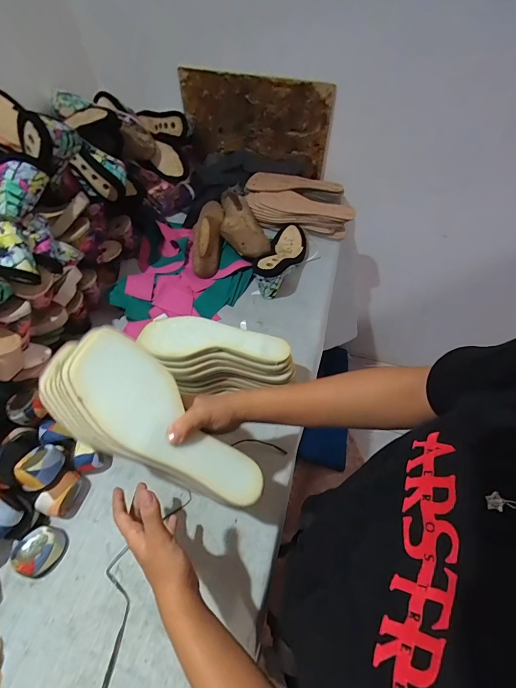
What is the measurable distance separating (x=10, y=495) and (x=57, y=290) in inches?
13.10

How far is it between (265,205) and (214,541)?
0.704 m

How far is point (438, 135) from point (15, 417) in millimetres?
741

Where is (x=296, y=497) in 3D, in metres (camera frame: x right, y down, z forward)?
(0.128, 0.515, 1.179)

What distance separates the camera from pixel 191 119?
833 millimetres

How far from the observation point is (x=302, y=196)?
2.759 ft

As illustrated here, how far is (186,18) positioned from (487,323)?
1.169 m

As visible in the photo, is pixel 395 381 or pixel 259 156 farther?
pixel 259 156

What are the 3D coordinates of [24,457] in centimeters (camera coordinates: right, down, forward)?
(-33.1, 16.1, 49.6)

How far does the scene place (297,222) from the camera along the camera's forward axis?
824mm

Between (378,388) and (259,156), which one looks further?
(259,156)

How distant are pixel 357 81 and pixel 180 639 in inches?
21.85

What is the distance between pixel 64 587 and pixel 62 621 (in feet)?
0.118

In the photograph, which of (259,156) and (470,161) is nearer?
(470,161)

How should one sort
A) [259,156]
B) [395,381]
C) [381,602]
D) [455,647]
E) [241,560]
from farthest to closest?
1. [259,156]
2. [241,560]
3. [395,381]
4. [381,602]
5. [455,647]

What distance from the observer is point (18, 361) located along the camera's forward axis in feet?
1.692

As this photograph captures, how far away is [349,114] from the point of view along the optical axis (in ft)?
1.542

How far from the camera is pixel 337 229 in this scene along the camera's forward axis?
0.824 metres

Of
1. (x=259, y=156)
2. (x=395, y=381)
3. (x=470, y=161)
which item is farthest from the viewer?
(x=259, y=156)

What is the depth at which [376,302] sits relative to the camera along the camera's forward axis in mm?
1222

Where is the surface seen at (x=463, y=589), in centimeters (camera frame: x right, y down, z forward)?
(9.9, 11.9, 16.9)

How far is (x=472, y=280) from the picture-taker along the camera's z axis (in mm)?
1009

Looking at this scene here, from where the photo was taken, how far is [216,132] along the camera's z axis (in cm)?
85.1
